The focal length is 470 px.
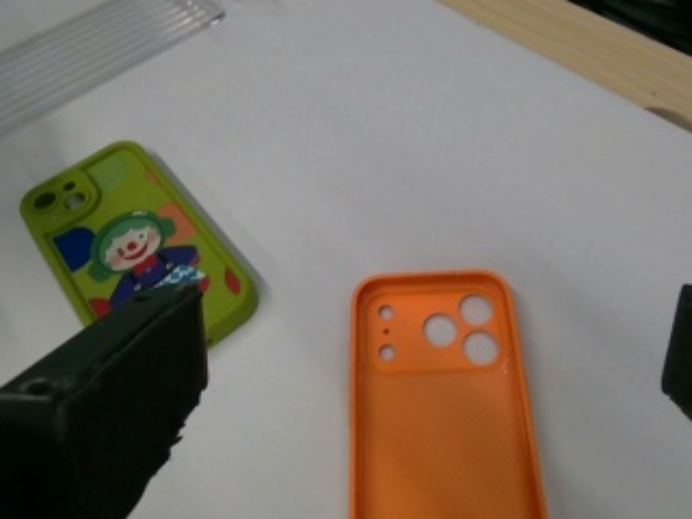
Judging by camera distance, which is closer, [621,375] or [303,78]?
[621,375]

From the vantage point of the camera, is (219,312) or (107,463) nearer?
(107,463)

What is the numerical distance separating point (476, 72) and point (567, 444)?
23.6 cm

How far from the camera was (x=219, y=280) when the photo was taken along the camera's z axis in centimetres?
24.1

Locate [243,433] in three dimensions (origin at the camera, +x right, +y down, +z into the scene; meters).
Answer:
(-0.045, 0.077, 0.212)

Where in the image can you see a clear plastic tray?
(68, 52)

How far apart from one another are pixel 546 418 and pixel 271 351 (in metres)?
0.128

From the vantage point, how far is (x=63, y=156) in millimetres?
321

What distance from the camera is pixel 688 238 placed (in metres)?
0.223

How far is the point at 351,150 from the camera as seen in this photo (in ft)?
0.950

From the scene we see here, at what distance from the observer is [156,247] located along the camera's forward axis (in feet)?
0.845

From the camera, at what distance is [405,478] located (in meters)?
0.191

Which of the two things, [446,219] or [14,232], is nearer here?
[446,219]

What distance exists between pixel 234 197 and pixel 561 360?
19.8cm

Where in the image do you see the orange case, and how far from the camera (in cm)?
[444,409], 20.2 cm

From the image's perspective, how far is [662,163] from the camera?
0.248 metres

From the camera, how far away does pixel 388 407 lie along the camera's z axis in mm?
207

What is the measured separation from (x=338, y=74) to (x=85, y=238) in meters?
0.189

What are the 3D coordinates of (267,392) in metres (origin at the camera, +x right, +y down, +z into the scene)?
(-0.036, 0.061, 0.219)
